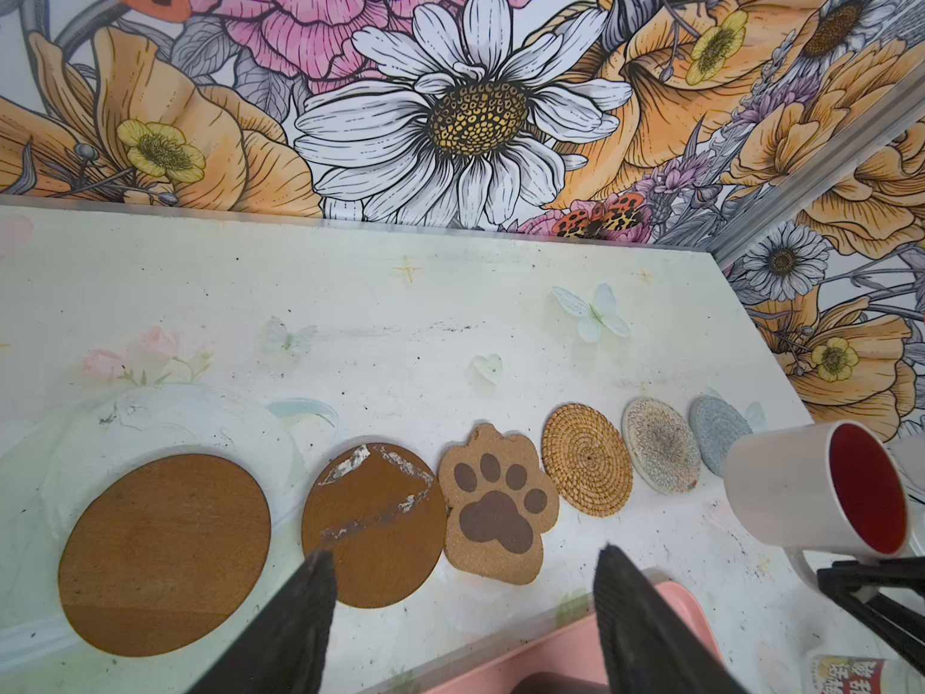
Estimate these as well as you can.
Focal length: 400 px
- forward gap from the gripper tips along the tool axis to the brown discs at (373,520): 0.155 meters
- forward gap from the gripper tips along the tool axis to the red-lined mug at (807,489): 0.136 meters
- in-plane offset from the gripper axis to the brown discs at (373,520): 0.068 meters to the left / 0.159 meters down
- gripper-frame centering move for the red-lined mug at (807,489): 0.231 meters to the right / 0.115 meters down
